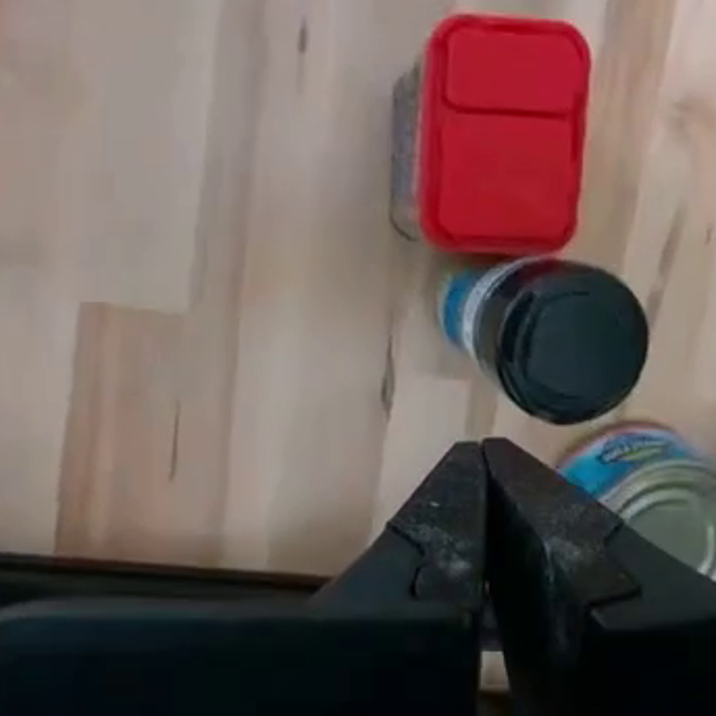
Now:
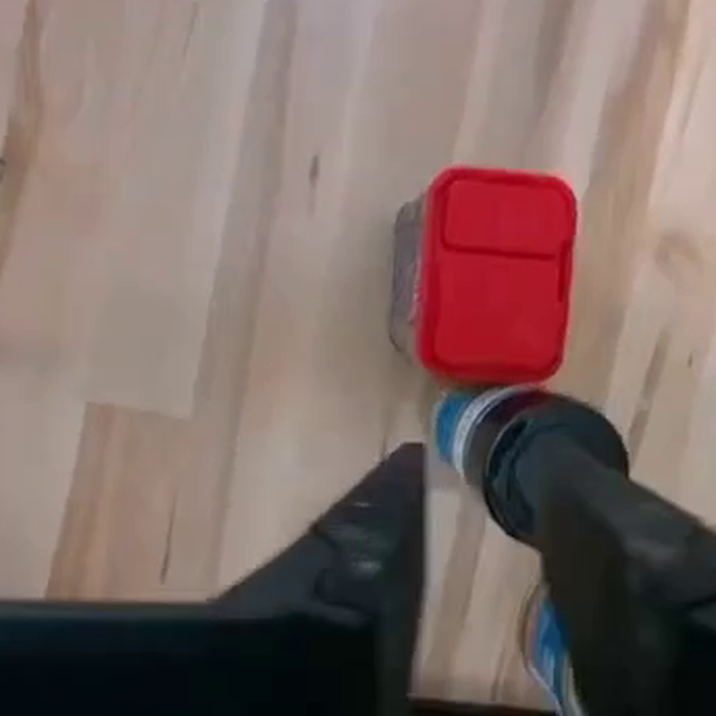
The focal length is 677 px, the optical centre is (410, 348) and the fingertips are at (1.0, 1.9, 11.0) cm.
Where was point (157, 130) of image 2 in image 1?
[127, 0]
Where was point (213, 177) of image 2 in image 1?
[193, 55]
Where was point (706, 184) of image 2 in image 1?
out of view
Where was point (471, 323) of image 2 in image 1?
[478, 191]
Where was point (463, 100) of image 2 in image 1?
out of view
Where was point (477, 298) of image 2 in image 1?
[484, 163]
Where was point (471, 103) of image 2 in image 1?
out of view
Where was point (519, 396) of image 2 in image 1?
[531, 267]
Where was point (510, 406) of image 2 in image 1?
[522, 278]
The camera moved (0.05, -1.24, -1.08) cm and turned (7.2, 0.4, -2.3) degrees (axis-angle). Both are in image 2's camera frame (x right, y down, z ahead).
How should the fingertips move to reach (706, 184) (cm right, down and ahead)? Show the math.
Same point in image 1: out of view, so can't triangulate
Estimated depth ≈ 30.1 cm
Right of the camera ≈ 13.3 cm
Down from the camera ≈ -7.4 cm
Offset = (right, down, depth) - fingertips = (13.3, -7.4, 30.1) - (1.0, 1.9, 11.0) = (12.3, -9.3, 19.1) cm
Between the fingers? no
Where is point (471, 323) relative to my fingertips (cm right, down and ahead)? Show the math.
Same point in image 1: (478, 191)
Lens distortion: small
Without the rotation = (478, 191) rotated by (-7.2, -0.4, 2.3) degrees = (476, 281)
Shift in y = 281 - 323 = -42 px
Pixels from centre = 281 - 348 = -67 px
Depth = (focal length × move down - pixels from centre × move ahead) / shift = (677 × (-1.24) - (-67) × (-1.08)) / (-42) = (-839.48 - 72.36) / (-42) = -911.84 / (-42) = 21.7 cm
Right of the camera = (x - centre x) × depth / focal length = (471 - 410) × 21.7 / 677 = 2.0 cm
Down from the camera = (y - centre y) × depth / focal length = (323 - 348) × 21.7 / 677 = -0.8 cm
Offset = (right, down, depth) - fingertips = (2.0, -0.8, 21.7) - (1.0, 1.9, 11.0) = (1.0, -2.7, 10.7) cm
Between the fingers? no
